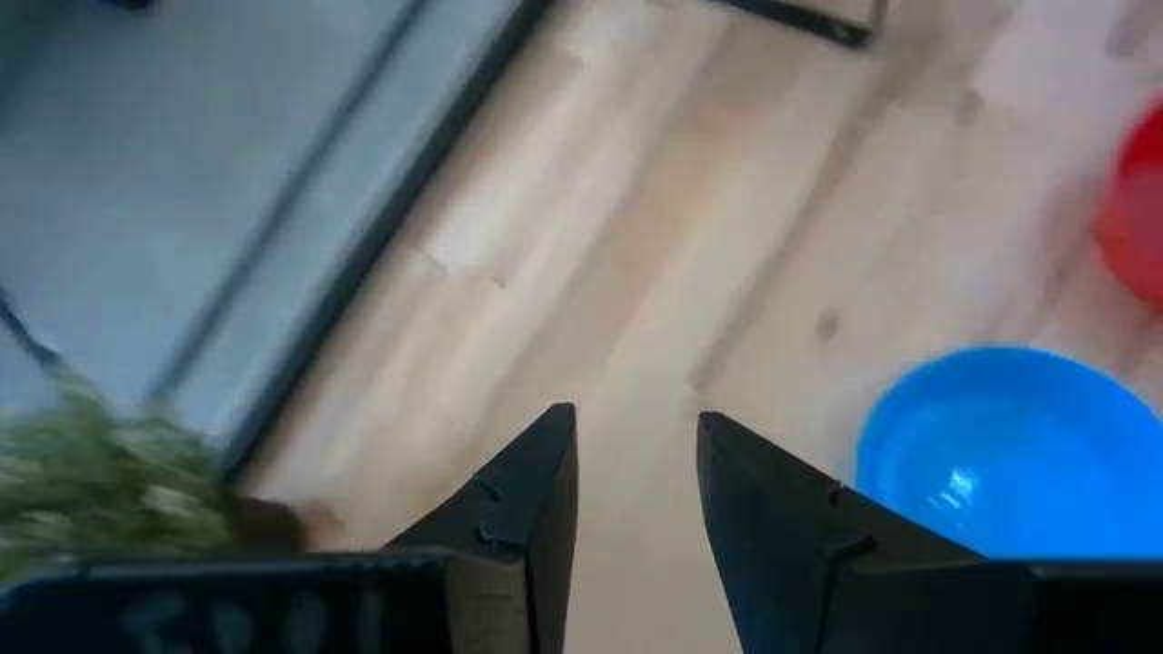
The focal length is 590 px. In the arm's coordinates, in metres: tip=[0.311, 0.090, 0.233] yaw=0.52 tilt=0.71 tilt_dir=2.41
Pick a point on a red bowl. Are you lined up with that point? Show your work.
Red bowl: pixel (1129, 227)
Where the gripper would land if lowered vertically: (717, 497)
Offset right in the picture ≈ 0.186 m
Offset up in the picture ≈ 0.107 m
Picture right, in the arm's axes = (cos(yaw), sin(yaw)) = (cos(0.52), sin(0.52)) = (0.868, 0.497)
Picture up, in the arm's axes = (-sin(yaw), cos(yaw)) = (-0.497, 0.868)
Move = offset right × picture right + offset up × picture up = 0.186 × (0.868, 0.497) + 0.107 × (-0.497, 0.868) = (0.108, 0.185) m
New position = tip + move = (0.311, 0.090) + (0.108, 0.185) = (0.419, 0.275) m
Length of the move = √(0.108² + 0.185²) = 0.214 m
Lined up (within 0.02 m)? 0.214 ≥ 0.02, so no
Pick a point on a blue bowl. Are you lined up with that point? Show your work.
Blue bowl: pixel (1011, 453)
Where the gripper would land if lowered vertically: (717, 497)
Offset right in the picture ≈ 0.139 m
Offset up in the picture ≈ 0.017 m
Picture right, in the arm's axes = (cos(yaw), sin(yaw)) = (cos(0.52), sin(0.52)) = (0.868, 0.497)
Picture up, in the arm's axes = (-sin(yaw), cos(yaw)) = (-0.497, 0.868)
Move = offset right × picture right + offset up × picture up = 0.139 × (0.868, 0.497) + 0.017 × (-0.497, 0.868) = (0.112, 0.084) m
New position = tip + move = (0.311, 0.090) + (0.112, 0.084) = (0.423, 0.174) m
Length of the move = √(0.112² + 0.084²) = 0.140 m
Lined up (within 0.02 m)? 0.140 ≥ 0.02, so no
